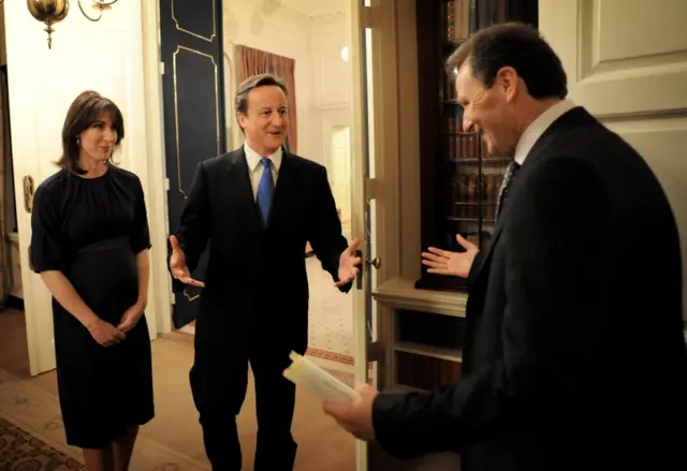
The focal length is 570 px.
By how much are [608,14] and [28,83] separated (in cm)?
322

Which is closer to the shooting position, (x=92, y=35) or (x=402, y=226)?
(x=402, y=226)

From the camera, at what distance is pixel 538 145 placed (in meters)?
0.92

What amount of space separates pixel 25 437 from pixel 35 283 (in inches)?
43.5

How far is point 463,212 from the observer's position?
8.49 ft

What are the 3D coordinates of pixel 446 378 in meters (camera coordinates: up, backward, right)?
(-0.59, -2.34, 0.42)

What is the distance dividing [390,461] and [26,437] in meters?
1.80

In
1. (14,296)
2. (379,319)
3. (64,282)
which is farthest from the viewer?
(14,296)

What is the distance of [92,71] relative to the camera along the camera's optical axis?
3764mm

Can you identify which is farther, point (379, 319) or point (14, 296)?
point (14, 296)

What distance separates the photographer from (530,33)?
99cm

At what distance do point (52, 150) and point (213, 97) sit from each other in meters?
1.50

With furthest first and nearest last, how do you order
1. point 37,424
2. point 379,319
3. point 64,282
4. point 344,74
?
point 344,74 → point 37,424 → point 379,319 → point 64,282

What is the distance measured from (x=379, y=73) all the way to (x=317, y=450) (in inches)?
67.0

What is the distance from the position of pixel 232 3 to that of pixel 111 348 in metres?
5.38

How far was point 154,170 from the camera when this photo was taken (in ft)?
13.8

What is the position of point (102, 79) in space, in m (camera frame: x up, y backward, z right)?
(1.05, -3.82, -1.63)

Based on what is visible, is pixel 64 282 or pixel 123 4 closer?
pixel 64 282

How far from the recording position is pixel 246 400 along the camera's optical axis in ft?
10.4

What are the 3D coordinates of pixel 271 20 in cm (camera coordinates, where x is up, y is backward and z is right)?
(269, -709, -91)

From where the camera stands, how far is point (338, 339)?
4.27 meters

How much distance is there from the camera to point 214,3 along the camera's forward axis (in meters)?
4.71

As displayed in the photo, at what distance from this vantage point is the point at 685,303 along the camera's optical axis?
5.10ft
